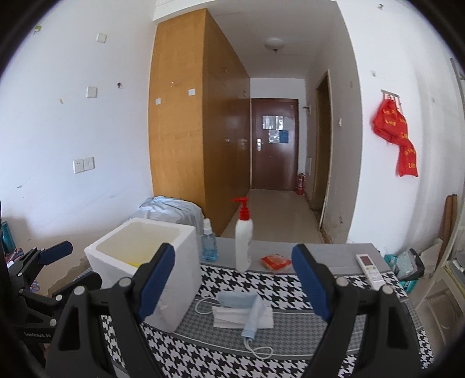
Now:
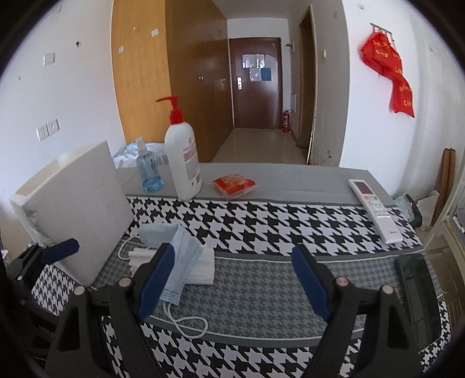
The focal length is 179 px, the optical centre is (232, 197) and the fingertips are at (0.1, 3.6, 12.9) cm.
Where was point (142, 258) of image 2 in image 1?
[225, 314]
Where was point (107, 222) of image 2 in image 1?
[190, 287]
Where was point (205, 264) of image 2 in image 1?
[267, 317]
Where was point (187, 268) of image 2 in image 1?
[258, 319]
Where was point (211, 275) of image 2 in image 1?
[271, 322]
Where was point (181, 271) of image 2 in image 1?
[257, 320]
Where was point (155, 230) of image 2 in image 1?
[235, 296]
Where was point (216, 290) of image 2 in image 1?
[275, 331]
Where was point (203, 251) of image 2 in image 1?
[266, 309]
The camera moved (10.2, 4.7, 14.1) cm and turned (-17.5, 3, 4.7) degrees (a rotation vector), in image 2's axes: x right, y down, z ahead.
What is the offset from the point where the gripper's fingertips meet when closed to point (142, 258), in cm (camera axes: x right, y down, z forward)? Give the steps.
In image 1: (225, 314)
Lens distortion: too large to triangulate
Estimated depth: about 20.2 cm
Right of the camera: about -11.8 cm
Down from the camera: about 8.0 cm
Offset = (right, down, depth) - fingertips = (-11.8, 8.0, 20.2) - (0.1, 3.6, 12.9) = (-11.9, 4.4, 7.3) cm
If I closed now, would that point be between the fingertips? no
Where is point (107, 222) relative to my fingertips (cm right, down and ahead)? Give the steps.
In image 1: (190, 287)
Lens distortion: too large to triangulate
Estimated depth: about 23.1 cm
Right of the camera: about -20.0 cm
Down from the camera: about 3.9 cm
Offset = (right, down, depth) - fingertips = (-20.0, 3.9, 23.1) - (0.1, 3.6, 12.9) = (-20.1, 0.3, 10.2) cm
If I closed now, would that point be between the fingertips? no
